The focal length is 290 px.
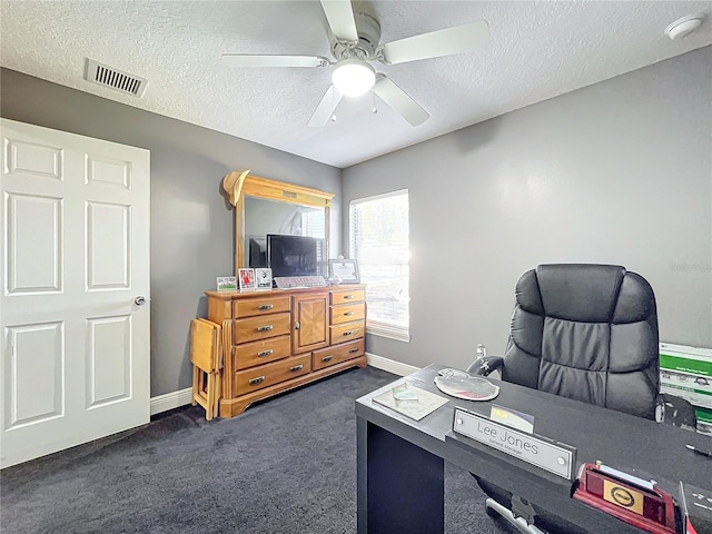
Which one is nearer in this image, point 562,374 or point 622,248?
point 562,374

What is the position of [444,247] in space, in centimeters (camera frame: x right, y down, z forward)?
(86, -19, 287)

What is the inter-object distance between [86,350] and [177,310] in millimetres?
635

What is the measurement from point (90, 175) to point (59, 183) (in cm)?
18

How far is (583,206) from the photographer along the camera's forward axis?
210 cm

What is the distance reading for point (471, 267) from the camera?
8.79 feet

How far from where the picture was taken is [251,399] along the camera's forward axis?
2.46 metres

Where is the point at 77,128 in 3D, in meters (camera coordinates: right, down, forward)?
(-2.01, -1.00, 2.12)

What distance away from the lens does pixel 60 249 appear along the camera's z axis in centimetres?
196

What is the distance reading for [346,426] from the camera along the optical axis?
7.27 ft

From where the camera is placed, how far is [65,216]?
1965 mm

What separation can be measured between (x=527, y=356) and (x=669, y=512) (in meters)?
0.96

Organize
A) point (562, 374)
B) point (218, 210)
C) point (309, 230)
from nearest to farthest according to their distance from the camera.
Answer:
point (562, 374), point (218, 210), point (309, 230)

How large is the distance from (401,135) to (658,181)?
1931 millimetres

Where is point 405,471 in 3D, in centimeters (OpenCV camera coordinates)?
(19, 78, 112)

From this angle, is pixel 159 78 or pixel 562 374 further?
pixel 159 78

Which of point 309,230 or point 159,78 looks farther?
point 309,230

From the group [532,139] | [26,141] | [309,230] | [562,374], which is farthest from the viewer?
[309,230]

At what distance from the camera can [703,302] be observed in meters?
1.71

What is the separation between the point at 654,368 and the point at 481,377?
0.70m

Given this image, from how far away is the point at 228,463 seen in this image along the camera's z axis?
1.82m

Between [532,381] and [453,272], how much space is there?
1470mm

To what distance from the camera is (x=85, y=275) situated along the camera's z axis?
2047 millimetres
